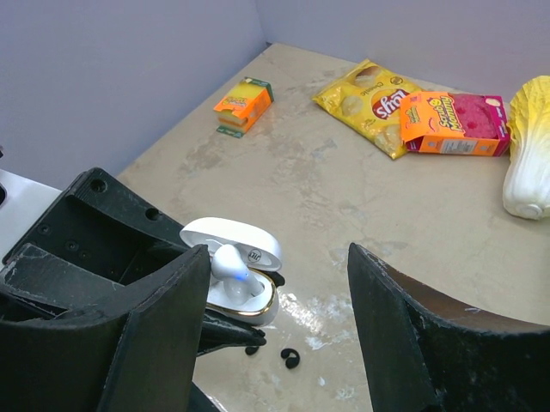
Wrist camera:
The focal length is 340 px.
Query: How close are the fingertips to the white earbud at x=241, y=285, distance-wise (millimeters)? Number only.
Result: 23
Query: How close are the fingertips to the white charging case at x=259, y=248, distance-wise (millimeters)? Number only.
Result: 9
